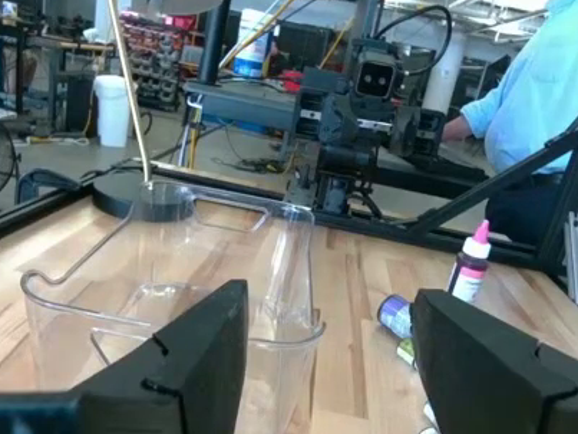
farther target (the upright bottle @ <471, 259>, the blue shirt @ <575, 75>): The blue shirt.
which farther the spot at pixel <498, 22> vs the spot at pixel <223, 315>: The spot at pixel <498, 22>.
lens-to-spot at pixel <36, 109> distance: 3486 mm.
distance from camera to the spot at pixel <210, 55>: 1148 mm.
